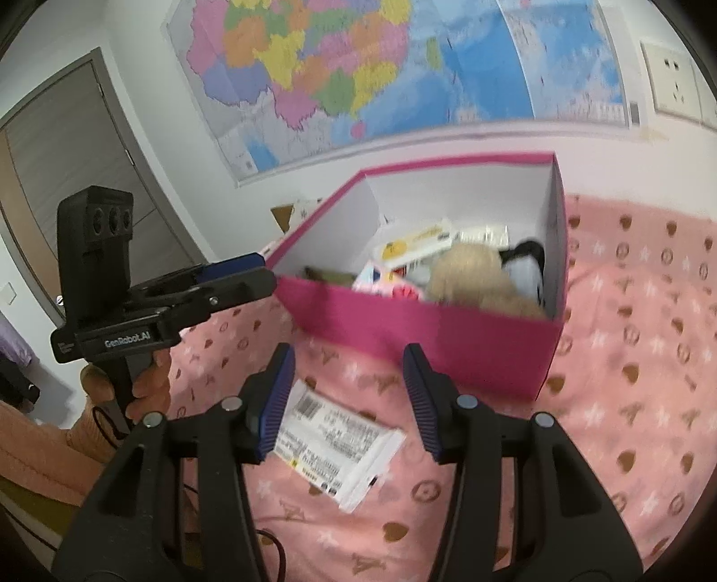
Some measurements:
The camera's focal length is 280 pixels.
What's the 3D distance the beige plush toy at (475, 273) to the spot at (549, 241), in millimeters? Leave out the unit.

170

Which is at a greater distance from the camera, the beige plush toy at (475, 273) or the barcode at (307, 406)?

barcode

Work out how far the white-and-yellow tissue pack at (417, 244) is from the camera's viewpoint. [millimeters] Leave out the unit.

350

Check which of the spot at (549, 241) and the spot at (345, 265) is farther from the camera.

spot at (345, 265)

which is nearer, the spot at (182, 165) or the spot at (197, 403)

spot at (197, 403)

